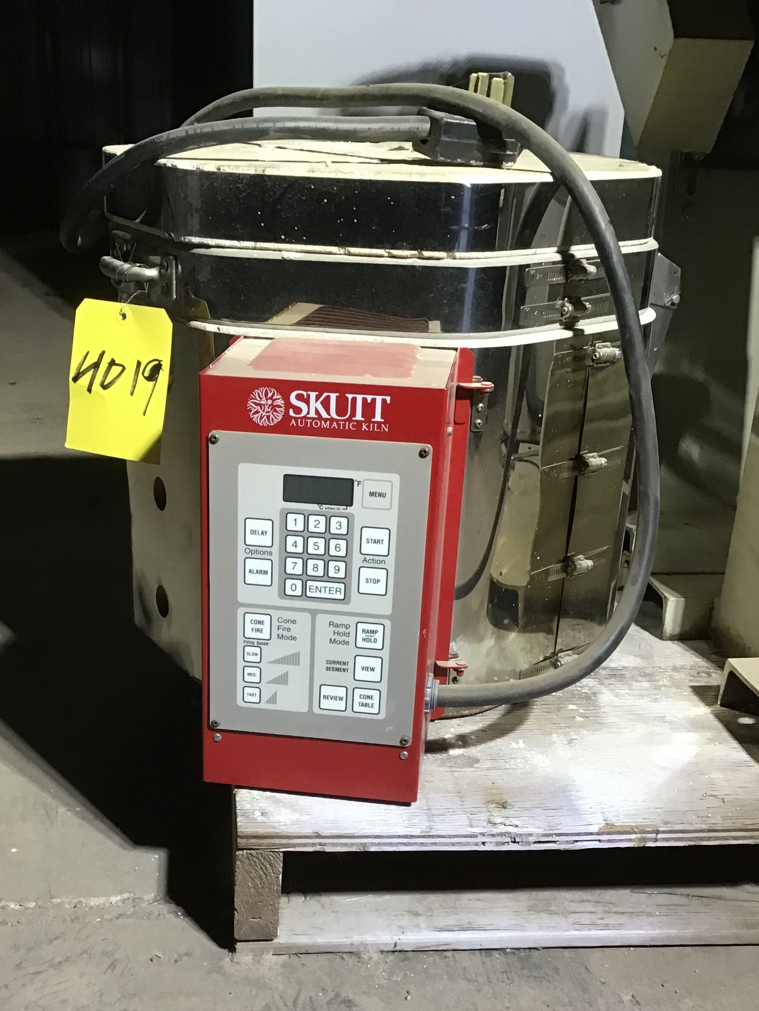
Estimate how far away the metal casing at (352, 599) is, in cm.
75.5
